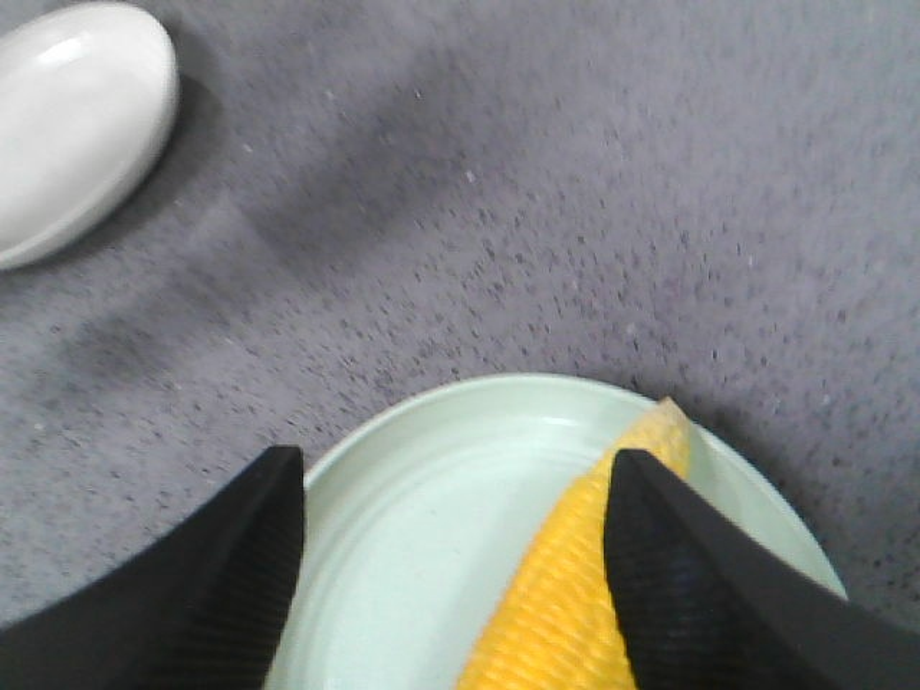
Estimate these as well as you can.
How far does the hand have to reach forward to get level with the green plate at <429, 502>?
118 millimeters
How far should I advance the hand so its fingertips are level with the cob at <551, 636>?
51 millimeters
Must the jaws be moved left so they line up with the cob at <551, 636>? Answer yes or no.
no
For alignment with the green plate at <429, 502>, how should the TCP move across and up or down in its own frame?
left by 10 millimeters and down by 84 millimeters
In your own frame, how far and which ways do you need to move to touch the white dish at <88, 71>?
left by 231 millimeters, up by 58 millimeters and forward by 381 millimeters
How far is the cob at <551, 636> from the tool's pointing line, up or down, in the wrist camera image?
down by 80 millimeters
